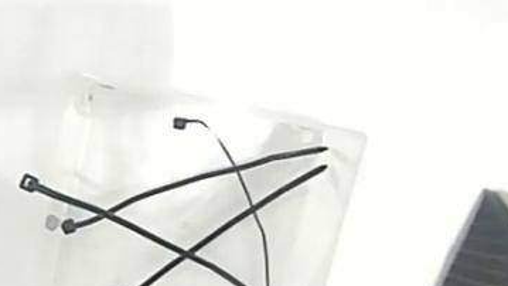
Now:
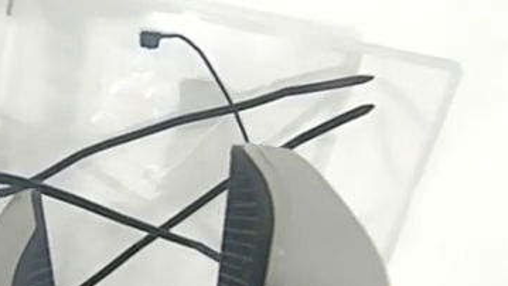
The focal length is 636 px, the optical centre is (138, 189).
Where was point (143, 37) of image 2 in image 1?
[175, 122]
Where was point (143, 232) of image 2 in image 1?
[176, 254]
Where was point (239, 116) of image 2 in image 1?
[240, 175]
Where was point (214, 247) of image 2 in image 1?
[224, 270]
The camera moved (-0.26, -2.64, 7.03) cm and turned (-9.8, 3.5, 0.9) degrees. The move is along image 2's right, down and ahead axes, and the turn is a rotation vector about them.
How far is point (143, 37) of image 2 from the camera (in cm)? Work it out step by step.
Same point in image 1: (175, 122)
Lens distortion: small
Without the rotation = (175, 122) rotated by (9.8, -3.5, -0.9) degrees = (135, 9)
Disparity in y = 9 − 37 = -28 px
Pixels from centre = 9 − 189 = -180 px
Depth = (focal length × move down − pixels from centre × move ahead) ÷ disparity = (636 × (-2.64) − (-180) × 7.03) ÷ (-28) = (-1679.04 − (-1265.4)) ÷ (-28) = -413.64 ÷ (-28) = 14.8 cm
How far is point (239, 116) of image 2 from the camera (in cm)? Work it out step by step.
Same point in image 1: (240, 175)
Lens distortion: small
Without the rotation = (240, 175) rotated by (9.8, -3.5, -0.9) degrees = (201, 64)
Disparity in y = 64 − 116 = -52 px
Pixels from centre = 64 − 189 = -125 px
Depth = (focal length × move down − pixels from centre × move ahead) ÷ disparity = (636 × (-2.64) − (-125) × 7.03) ÷ (-52) = (-1679.04 − (-878.75)) ÷ (-52) = -800.29 ÷ (-52) = 15.4 cm
